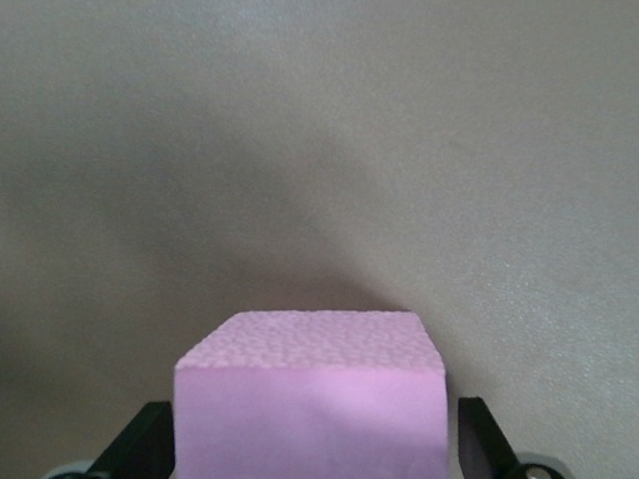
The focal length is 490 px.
camera-to-pink block distance: 10.6 cm
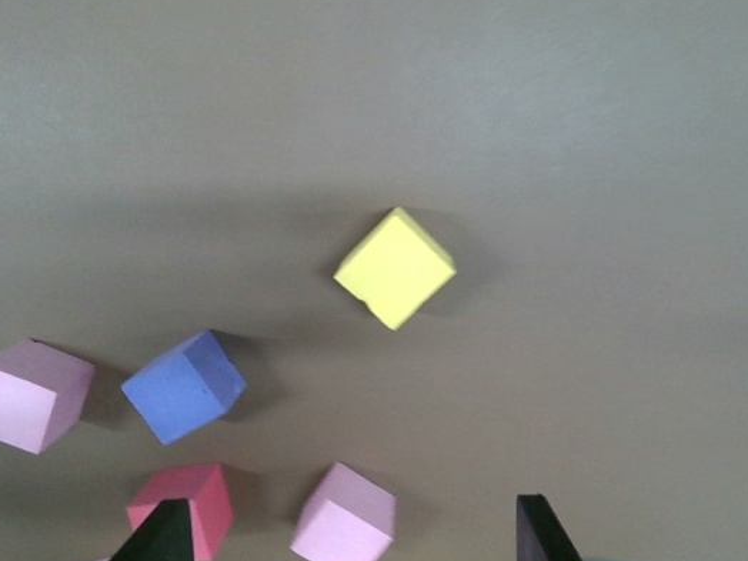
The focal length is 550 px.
camera-to-pink block seen at (27, 393) distance: 42.4 cm
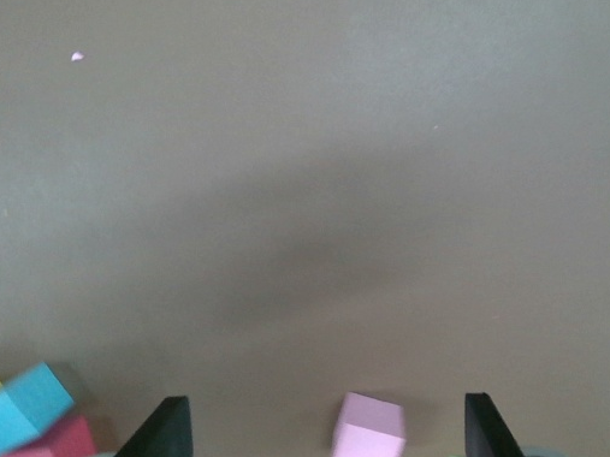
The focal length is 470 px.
camera-to-pink block seen at (369, 434) distance: 48.1 cm
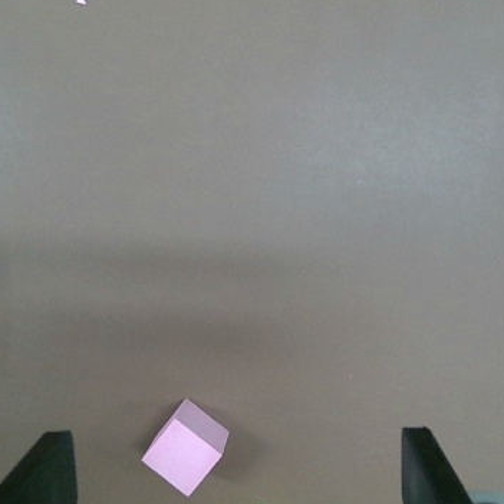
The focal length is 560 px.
camera-to-pink block seen at (188, 445) distance: 56.9 cm
